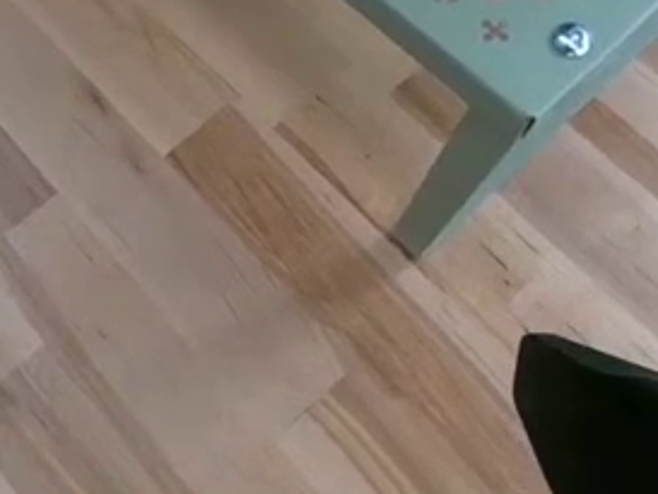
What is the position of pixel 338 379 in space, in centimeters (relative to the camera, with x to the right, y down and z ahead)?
(0.2, 5.1, 31.0)

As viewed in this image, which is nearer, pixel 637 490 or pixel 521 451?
pixel 637 490

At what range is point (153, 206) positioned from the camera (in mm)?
326

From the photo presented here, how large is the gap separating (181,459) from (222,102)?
0.15m

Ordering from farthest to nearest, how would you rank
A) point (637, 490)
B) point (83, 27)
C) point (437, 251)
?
point (83, 27) → point (437, 251) → point (637, 490)

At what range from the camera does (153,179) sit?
32.9 centimetres

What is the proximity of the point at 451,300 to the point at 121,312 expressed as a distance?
0.432 ft

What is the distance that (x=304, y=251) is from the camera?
32.4 centimetres

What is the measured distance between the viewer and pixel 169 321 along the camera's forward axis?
0.31 m

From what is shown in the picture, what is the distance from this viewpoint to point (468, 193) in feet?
0.82

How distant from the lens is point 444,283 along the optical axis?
325mm

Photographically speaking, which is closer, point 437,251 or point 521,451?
point 521,451

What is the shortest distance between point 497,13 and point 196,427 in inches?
7.27

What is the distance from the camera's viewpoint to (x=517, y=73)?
19.9 cm

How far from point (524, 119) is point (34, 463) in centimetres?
21.8

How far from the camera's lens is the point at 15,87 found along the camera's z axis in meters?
0.34

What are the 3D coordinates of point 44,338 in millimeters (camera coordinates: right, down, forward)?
(-116, 38, 305)

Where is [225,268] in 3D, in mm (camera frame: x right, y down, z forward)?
(-43, 9, 320)

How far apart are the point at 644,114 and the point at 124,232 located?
0.730ft

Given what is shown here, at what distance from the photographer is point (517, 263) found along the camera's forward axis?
32.9 cm

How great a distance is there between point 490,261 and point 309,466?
0.11 m

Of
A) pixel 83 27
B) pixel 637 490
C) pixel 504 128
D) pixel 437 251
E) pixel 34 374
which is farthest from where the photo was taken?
pixel 83 27
